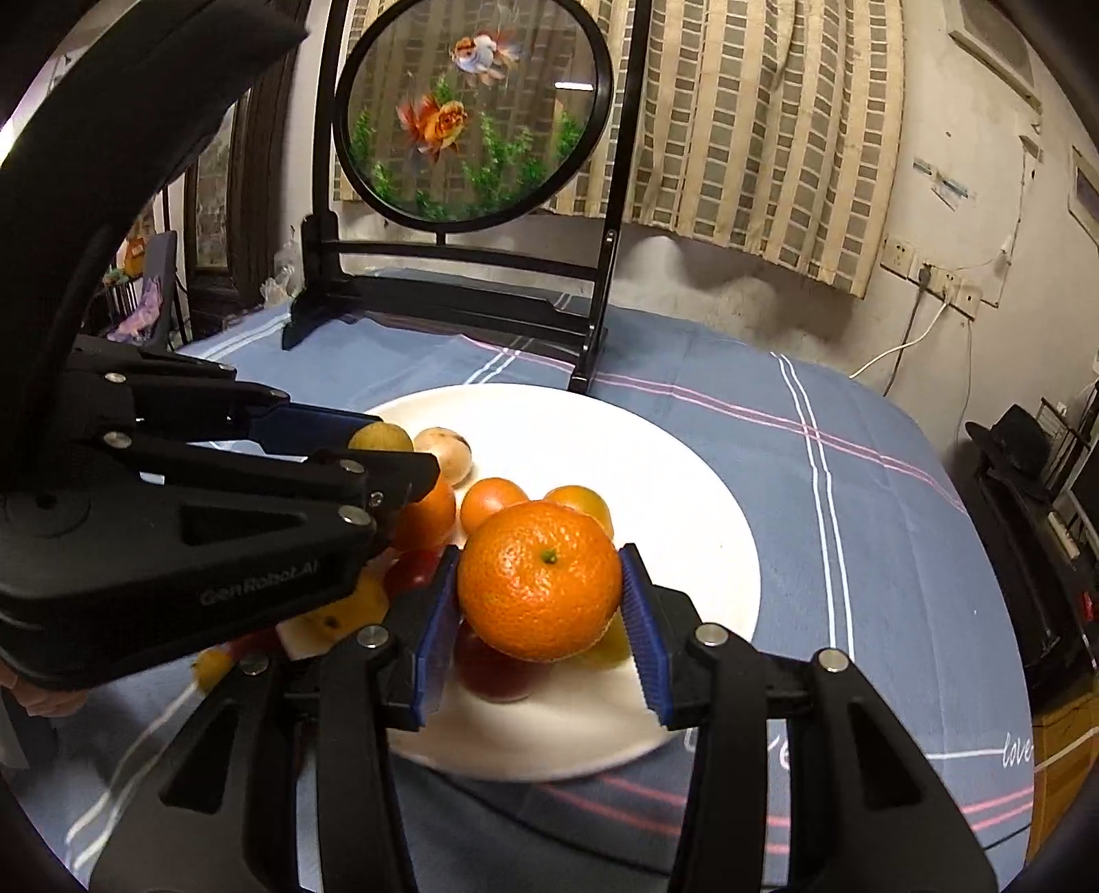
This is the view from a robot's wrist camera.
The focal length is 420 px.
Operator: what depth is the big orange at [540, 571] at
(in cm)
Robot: Approximately 9.5 cm.
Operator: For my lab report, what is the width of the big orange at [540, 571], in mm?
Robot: I'd put it at 41 mm.
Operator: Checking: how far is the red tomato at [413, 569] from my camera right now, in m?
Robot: Roughly 0.167 m from the viewpoint.
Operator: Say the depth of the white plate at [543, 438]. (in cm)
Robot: Roughly 29.2 cm.
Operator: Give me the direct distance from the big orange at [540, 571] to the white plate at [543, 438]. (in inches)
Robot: I'd say 7.9 in.
